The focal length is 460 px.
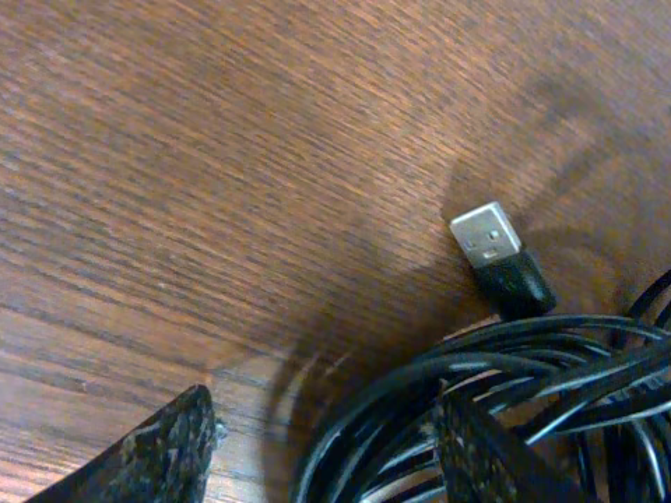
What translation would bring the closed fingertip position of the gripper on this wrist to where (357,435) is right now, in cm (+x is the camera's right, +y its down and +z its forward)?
(0.6, 0.3, -0.3)

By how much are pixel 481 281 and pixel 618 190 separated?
4.8cm

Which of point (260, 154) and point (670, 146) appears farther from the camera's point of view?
point (670, 146)

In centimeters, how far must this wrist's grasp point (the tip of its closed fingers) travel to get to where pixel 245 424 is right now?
1.9

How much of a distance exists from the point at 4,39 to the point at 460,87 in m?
0.092

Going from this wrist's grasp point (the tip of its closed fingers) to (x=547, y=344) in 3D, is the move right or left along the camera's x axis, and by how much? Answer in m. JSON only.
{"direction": "right", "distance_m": 0.048}

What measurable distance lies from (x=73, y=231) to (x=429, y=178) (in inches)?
2.98

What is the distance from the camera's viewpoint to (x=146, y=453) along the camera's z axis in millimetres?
65

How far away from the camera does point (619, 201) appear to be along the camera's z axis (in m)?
0.121

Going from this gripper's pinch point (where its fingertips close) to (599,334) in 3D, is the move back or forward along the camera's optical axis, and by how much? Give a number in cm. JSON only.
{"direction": "forward", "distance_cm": 2.2}

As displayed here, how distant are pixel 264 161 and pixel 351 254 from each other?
0.091ft

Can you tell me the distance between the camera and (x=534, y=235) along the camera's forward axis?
0.114 m

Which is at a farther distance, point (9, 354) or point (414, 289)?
point (414, 289)

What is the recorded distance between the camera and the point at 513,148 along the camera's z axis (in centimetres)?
11.1

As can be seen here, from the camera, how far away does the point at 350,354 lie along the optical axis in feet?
0.337

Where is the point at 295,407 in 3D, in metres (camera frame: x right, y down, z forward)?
(-0.009, 0.034, 0.100)

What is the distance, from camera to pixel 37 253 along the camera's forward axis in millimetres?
85

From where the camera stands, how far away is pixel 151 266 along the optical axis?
9.0 centimetres

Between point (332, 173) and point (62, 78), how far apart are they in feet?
0.180

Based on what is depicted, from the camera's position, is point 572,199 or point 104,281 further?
point 572,199

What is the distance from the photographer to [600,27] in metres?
0.115

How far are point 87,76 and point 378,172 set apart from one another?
0.061m

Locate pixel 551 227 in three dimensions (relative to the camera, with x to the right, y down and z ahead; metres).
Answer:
(0.055, -0.006, 0.115)

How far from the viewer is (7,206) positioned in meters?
0.083

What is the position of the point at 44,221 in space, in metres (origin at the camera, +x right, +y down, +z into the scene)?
(-0.055, -0.006, 0.085)
